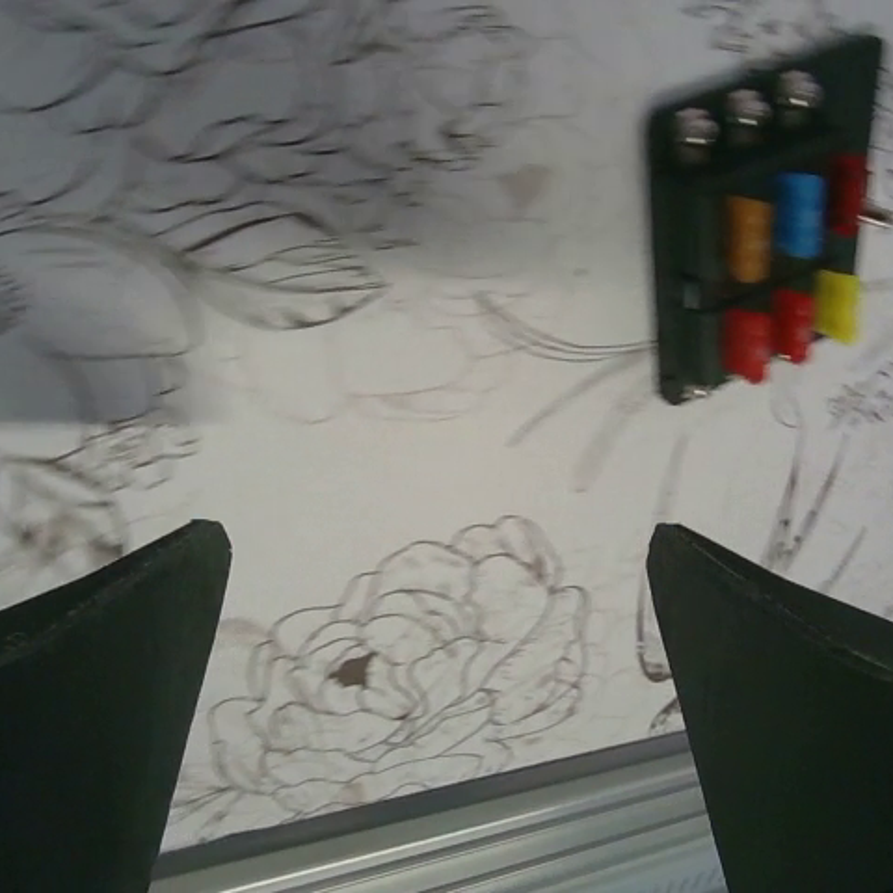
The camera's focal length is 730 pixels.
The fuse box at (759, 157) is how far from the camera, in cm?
Roughly 17.1 cm.
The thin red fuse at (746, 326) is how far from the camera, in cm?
Roughly 18.4 cm.
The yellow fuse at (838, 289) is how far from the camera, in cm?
Roughly 18.7 cm.
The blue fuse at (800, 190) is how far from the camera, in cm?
Roughly 16.9 cm.
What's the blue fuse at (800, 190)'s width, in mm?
The blue fuse at (800, 190): about 12 mm.
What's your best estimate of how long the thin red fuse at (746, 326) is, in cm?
Roughly 1.8 cm.
